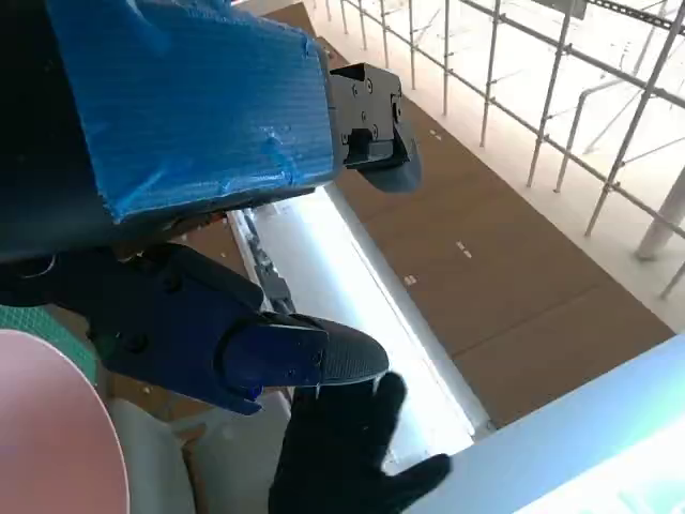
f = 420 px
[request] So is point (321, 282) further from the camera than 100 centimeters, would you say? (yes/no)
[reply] yes
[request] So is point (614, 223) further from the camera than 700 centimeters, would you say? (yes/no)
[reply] no
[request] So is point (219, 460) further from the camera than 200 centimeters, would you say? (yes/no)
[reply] no
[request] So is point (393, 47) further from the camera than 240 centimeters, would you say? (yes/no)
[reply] yes
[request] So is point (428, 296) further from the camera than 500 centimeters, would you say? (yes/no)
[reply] no
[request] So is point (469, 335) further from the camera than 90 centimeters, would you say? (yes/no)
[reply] yes
